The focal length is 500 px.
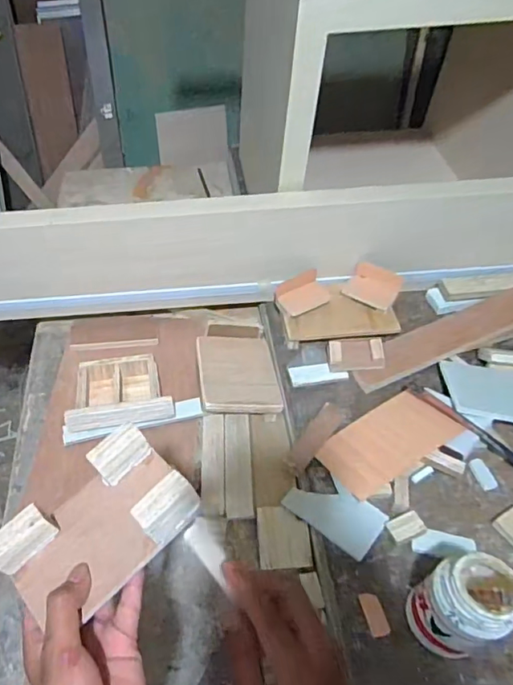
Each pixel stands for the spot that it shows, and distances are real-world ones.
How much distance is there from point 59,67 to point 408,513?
6.960 ft

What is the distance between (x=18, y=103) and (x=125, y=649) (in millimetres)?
2144

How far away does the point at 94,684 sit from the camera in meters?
0.275

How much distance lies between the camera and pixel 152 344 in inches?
35.49

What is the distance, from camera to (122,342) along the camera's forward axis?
0.893 m

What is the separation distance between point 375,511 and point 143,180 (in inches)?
37.93

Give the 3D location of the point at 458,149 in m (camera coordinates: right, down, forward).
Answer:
(0.420, -0.411, 1.176)

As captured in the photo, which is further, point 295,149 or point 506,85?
point 506,85

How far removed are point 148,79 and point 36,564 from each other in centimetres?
197.3

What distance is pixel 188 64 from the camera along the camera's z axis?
1.883 metres

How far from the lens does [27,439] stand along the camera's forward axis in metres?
0.762

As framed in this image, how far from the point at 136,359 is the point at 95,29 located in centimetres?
158.4

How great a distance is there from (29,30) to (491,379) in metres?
2.023

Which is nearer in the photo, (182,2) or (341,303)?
(341,303)

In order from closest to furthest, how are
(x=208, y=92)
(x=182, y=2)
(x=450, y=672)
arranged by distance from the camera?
(x=450, y=672) → (x=182, y=2) → (x=208, y=92)

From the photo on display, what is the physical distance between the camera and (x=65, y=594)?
292 mm

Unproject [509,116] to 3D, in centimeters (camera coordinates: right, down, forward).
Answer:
(44.5, -40.6, 100.5)

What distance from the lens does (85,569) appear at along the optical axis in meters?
0.319

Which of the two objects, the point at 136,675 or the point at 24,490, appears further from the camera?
the point at 24,490

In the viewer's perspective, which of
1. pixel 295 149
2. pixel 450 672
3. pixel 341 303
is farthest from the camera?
pixel 341 303

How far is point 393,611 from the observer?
1.963 ft

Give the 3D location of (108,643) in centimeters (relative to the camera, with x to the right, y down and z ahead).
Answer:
(-10.0, 20.2, 31.8)

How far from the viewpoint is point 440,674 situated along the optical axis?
56.2 cm
